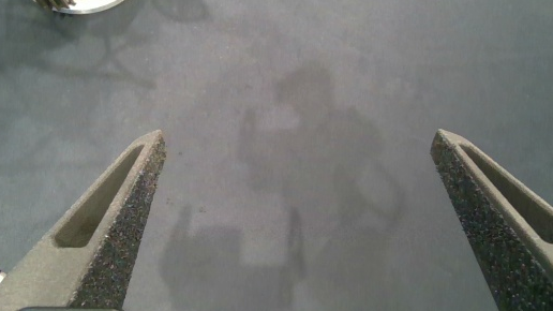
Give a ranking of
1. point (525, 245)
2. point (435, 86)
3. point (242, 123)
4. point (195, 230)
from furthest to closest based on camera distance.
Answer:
point (435, 86) > point (242, 123) > point (195, 230) > point (525, 245)

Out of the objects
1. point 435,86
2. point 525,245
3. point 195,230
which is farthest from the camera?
point 435,86

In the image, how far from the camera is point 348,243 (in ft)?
1.128

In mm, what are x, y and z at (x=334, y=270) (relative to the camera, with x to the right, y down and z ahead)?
(56, 111, 337)

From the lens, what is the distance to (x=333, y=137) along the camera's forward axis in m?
0.360

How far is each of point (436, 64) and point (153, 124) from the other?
313 millimetres

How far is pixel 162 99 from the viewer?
1.108 feet

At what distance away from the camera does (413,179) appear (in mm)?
366

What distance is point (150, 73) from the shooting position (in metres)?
0.340

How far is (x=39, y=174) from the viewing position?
1.010ft

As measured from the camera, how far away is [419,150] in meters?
0.373

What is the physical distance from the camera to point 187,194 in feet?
1.070

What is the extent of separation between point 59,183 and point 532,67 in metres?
0.525

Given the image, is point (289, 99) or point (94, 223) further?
point (289, 99)

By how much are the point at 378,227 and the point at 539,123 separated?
231 millimetres

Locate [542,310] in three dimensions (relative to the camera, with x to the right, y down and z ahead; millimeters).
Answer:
(56, 33, 74)

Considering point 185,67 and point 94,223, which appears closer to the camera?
point 94,223

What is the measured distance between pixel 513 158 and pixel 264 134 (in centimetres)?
27.9

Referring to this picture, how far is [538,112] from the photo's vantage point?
40.6 cm

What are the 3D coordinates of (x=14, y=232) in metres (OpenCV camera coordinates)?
(-0.231, 0.067, 0.296)

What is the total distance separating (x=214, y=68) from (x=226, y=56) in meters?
0.018

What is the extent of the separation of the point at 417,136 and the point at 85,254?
35.9 cm
